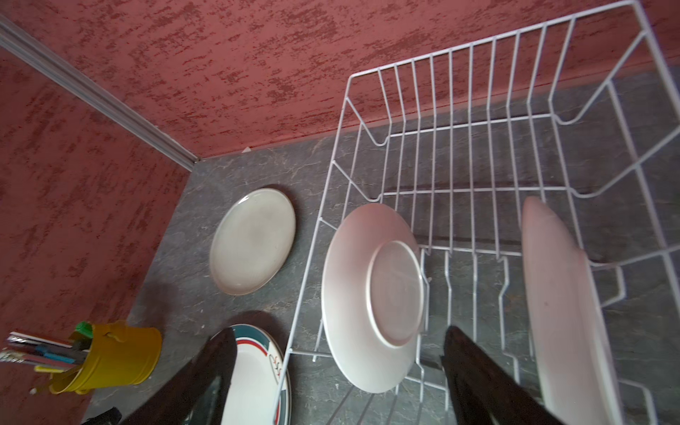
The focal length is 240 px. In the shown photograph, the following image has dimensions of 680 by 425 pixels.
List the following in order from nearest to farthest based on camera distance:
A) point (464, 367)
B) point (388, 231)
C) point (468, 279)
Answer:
point (464, 367)
point (388, 231)
point (468, 279)

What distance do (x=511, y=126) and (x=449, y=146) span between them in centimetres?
9.0

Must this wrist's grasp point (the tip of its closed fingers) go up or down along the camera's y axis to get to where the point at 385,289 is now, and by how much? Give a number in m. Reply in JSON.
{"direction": "down", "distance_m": 0.025}

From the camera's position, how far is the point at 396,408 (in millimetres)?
285

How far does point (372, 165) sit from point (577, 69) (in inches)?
13.09

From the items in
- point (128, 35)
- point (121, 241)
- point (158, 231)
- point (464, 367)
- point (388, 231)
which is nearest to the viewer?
point (464, 367)

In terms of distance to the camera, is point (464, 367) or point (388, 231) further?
point (388, 231)

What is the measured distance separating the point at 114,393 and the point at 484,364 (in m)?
0.696

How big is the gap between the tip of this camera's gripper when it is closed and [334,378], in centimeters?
28.4

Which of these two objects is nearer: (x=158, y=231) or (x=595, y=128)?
(x=595, y=128)

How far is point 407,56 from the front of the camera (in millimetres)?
383

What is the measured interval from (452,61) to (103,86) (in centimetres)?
74.1

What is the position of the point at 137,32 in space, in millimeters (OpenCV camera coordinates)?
(-346, -285, 415)

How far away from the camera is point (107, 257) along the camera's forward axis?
56.9 cm

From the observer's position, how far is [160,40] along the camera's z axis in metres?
0.420

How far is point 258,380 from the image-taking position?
35.9 cm

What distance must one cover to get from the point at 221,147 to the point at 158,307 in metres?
0.407

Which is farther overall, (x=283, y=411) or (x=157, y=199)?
(x=157, y=199)

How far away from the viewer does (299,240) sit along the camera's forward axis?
446mm

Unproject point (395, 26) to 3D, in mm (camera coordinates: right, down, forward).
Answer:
(87, -247, 348)

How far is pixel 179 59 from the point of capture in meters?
0.450

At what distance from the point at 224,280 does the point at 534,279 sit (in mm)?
469

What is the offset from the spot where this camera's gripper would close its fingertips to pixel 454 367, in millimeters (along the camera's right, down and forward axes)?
(42, 4, -8)

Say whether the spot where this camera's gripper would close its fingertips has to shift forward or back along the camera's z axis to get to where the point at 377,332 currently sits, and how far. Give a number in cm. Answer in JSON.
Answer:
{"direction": "forward", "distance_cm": 12.4}

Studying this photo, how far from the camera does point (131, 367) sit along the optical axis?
0.429 metres

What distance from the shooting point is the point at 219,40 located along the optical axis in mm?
405

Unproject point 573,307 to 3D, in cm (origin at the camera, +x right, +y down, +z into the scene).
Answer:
(13.4, 5.3, 13.5)
